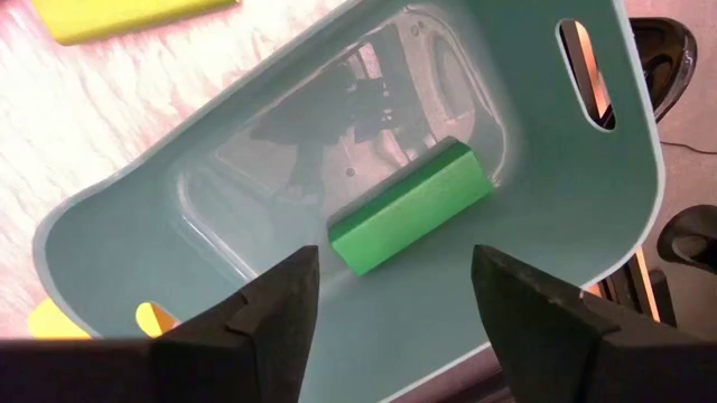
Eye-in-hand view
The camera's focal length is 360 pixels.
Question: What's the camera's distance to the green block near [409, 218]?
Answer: Somewhere near 20.2 centimetres.

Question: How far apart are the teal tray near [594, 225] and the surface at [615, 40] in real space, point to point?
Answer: Around 7.9 centimetres, point to point.

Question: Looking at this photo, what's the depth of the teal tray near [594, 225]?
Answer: Close to 15.4 centimetres.

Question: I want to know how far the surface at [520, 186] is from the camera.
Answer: Estimated at 20.3 centimetres.

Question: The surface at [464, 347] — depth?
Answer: 16.0 centimetres.

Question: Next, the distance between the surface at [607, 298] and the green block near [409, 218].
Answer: Estimated: 16.0 centimetres.

